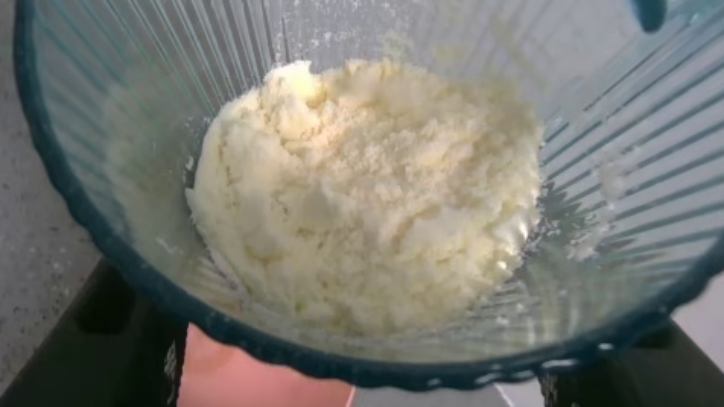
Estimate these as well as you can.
viewer distance to the point at (46, 257): 23.8 cm
depth reading for the point at (40, 178): 24.0 cm
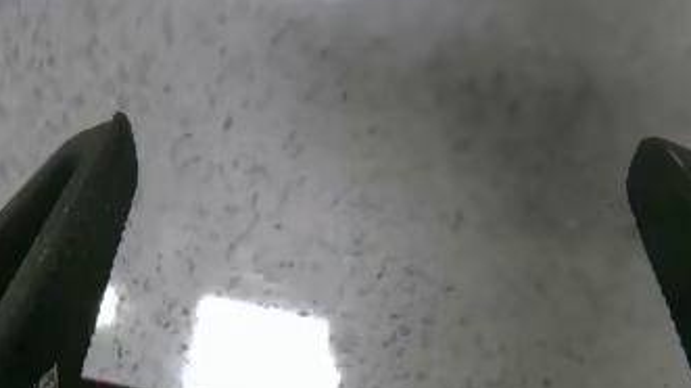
viewer distance to the point at (69, 34): 27.4 cm
depth reading for the point at (623, 328): 27.1 cm
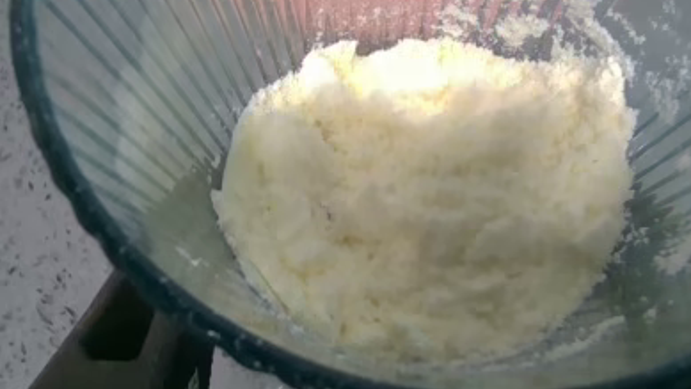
viewer distance to the point at (73, 222): 22.0 cm
depth reading for the point at (105, 270): 21.4 cm
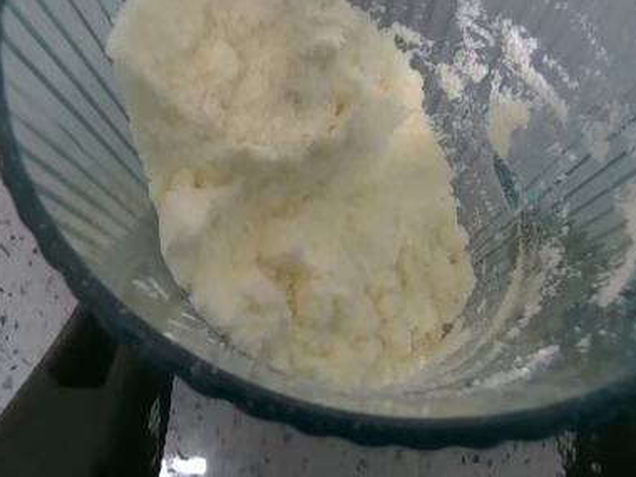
viewer distance to the point at (292, 474): 16.2 cm
depth reading for the point at (379, 464): 16.6 cm
